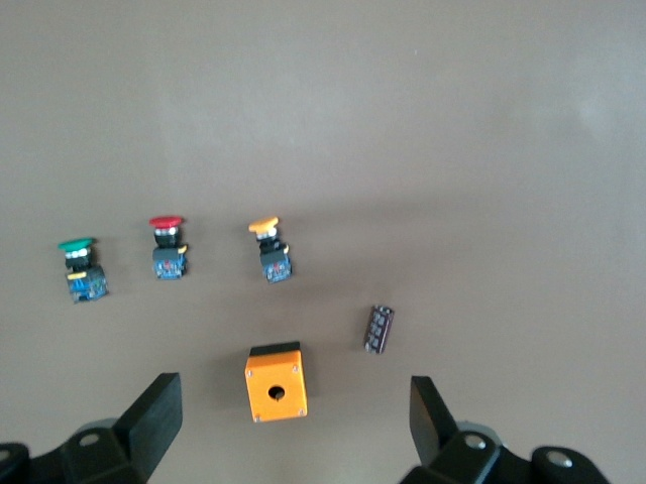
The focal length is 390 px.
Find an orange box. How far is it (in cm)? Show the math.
Location: (275, 375)
Edges: (270, 345), (280, 418)
Span in pixels = √((280 - 270)² + (418 - 345)²) = 74 px
Real span ≈ 9.6 cm
Depth = focal length · real span / span in pixels = 390 · 9.6 / 74 = 50.6 cm
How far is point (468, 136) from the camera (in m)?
0.509
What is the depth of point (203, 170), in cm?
49.8
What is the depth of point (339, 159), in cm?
50.5
